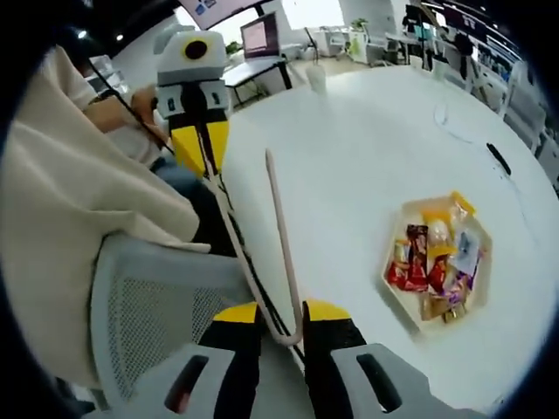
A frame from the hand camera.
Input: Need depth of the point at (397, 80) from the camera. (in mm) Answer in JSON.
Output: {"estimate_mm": 492}
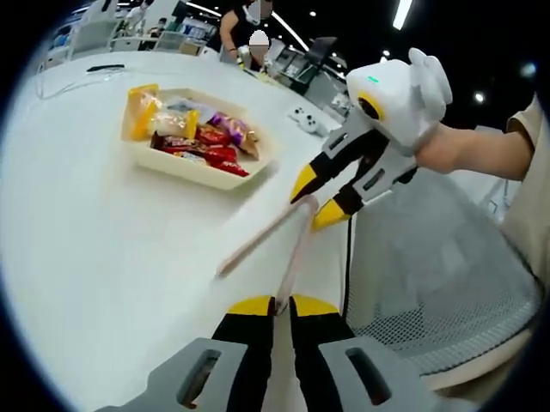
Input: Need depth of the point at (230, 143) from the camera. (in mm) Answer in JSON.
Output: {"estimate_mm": 210}
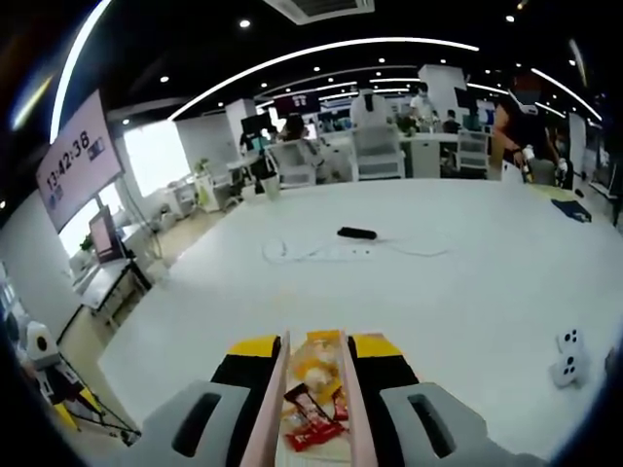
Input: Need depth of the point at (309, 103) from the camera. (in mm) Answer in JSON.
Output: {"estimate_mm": 2330}
